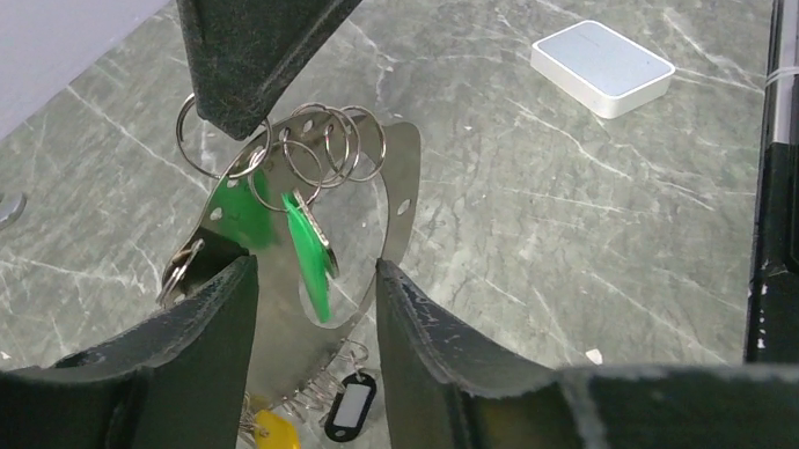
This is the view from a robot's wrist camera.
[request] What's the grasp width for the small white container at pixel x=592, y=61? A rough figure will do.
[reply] 11 cm
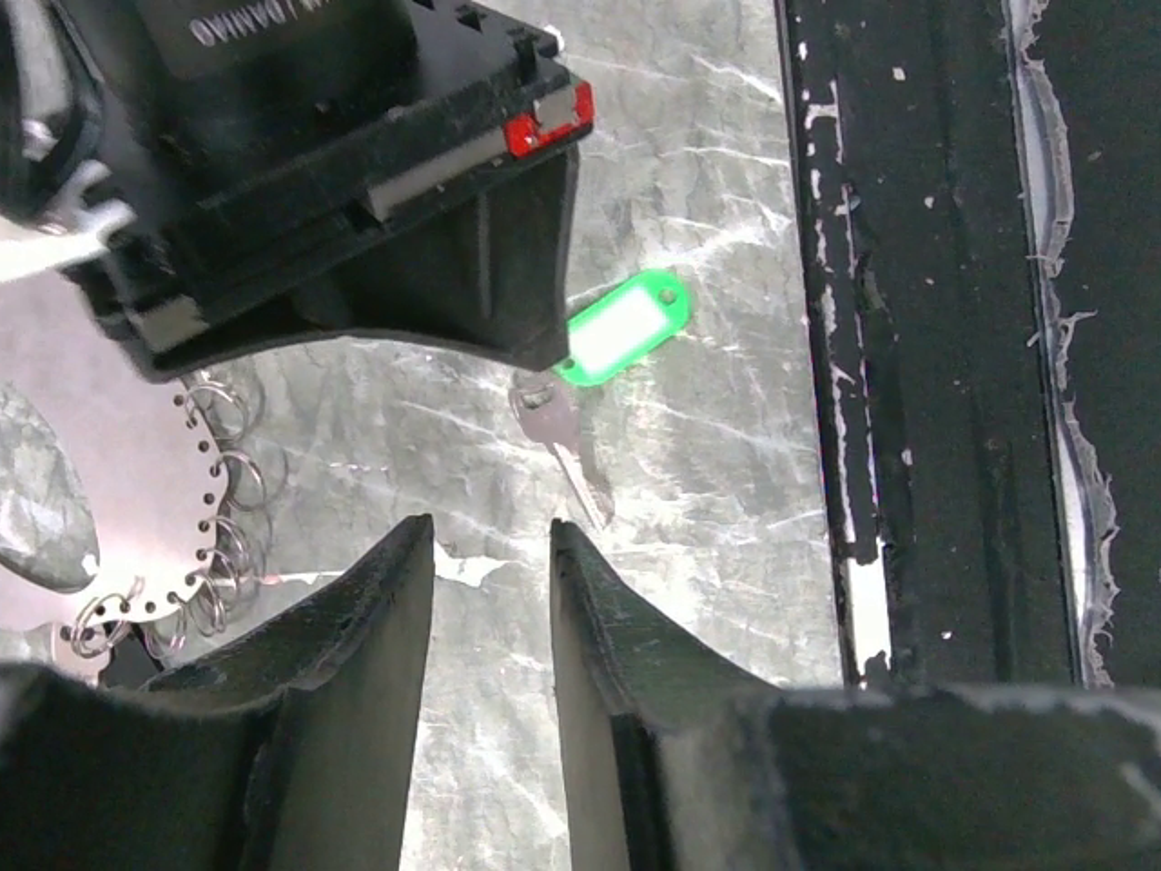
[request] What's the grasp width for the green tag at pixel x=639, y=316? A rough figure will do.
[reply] 2 cm
